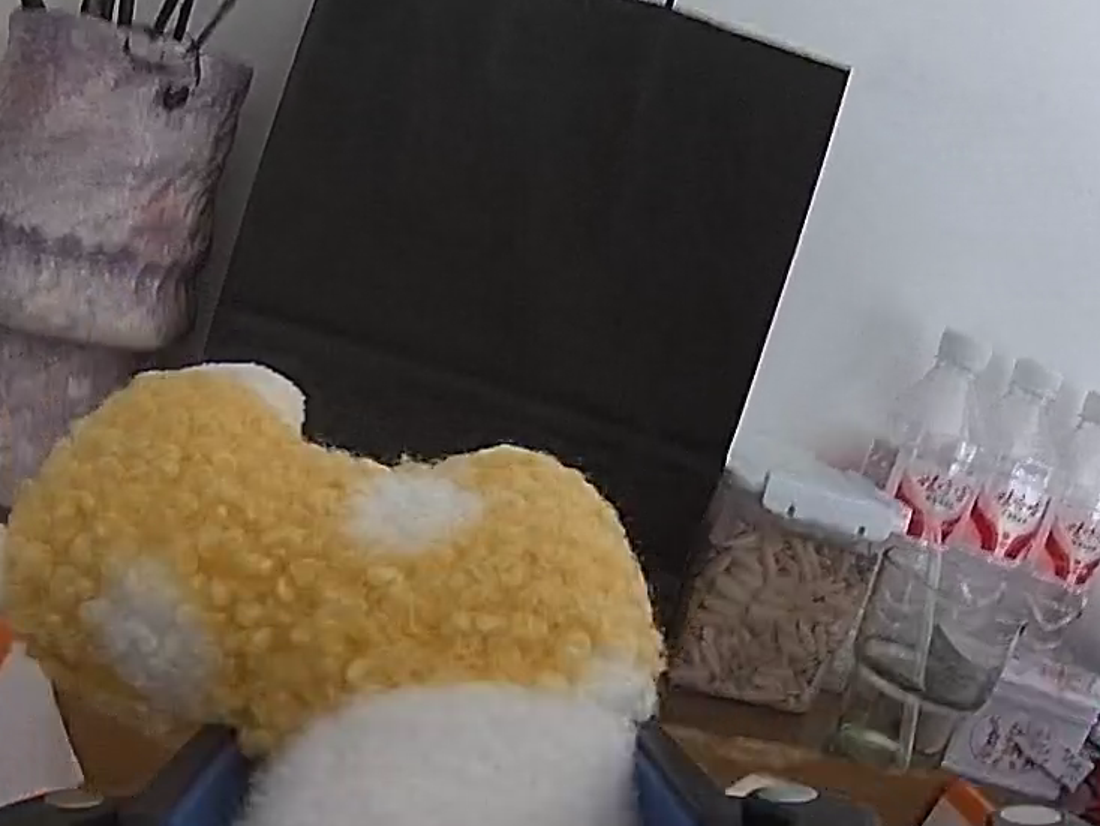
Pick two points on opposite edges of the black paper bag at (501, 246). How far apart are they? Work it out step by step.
Actual size: about 24.7 cm
Edge pixels: (260, 163), (765, 337)
Apparent size = sqrt((765 - 260)^2 + (337 - 163)^2) = 534 px
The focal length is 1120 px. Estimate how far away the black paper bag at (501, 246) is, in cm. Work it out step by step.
Depth = focal length * actual size / apparent size = 1120 * 24.7 / 534 = 51.8 cm
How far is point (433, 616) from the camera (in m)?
0.138
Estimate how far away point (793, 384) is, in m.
0.637
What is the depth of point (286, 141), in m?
0.488
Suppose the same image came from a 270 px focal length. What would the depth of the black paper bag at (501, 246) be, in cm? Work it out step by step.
Depth = focal length * actual size / apparent size = 270 * 24.7 / 534 = 12.5 cm
